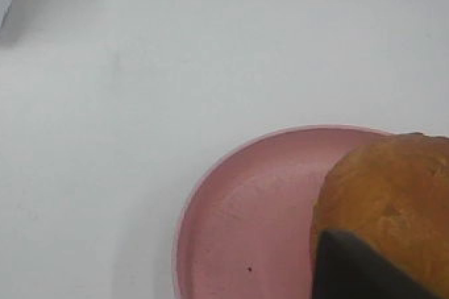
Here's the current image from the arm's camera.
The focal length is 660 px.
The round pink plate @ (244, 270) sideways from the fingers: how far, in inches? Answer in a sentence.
The off-center distance of the round pink plate @ (244, 270) from the gripper centerline is 2.6 inches to the right.
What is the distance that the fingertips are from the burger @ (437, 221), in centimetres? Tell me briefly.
Straight-line range from the fingertips to the burger @ (437, 221): 21.8 centimetres.
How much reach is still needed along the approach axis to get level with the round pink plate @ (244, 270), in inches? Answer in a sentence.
The forward distance from the fingertips along the gripper's pointing direction to the round pink plate @ (244, 270) is 8.9 inches.
